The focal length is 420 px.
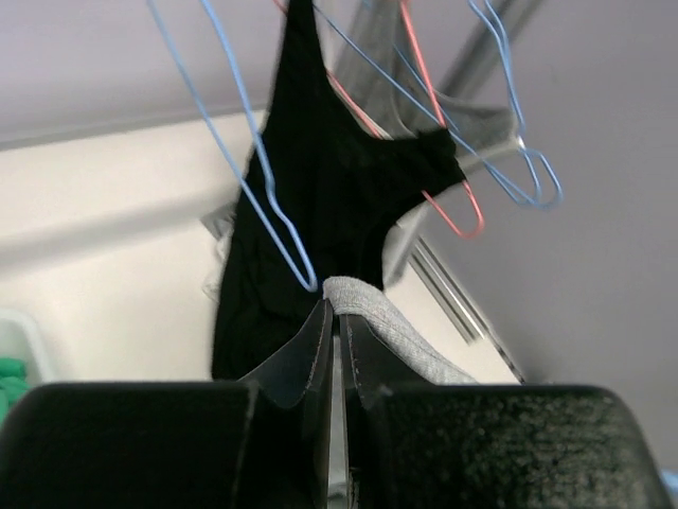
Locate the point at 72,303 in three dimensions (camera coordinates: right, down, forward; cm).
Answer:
(-35.1, 5.6, 53.8)

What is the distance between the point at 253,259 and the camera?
1.960 feet

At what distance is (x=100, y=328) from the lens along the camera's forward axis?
534 millimetres

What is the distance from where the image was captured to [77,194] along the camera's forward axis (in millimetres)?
615

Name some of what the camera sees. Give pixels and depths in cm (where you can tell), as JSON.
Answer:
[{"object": "pink hanger", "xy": [480, 217]}, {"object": "black garment", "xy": [318, 212], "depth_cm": 55.5}]

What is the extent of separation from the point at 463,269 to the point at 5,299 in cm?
71.6

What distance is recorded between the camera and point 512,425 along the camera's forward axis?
3.2 cm

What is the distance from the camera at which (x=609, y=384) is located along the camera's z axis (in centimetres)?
64.3

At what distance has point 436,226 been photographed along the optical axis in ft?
2.676

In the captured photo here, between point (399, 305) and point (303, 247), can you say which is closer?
point (303, 247)

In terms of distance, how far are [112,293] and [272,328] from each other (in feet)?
0.727

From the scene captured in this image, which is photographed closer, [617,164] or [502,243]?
[617,164]

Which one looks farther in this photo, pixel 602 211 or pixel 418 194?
pixel 602 211

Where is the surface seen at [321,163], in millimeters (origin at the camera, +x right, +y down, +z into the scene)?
(-25, -122, 521)

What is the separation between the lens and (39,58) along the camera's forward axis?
1.859 feet

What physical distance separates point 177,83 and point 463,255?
0.599 m

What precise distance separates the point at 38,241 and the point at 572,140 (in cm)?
74.2

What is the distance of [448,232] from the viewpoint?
0.800 metres
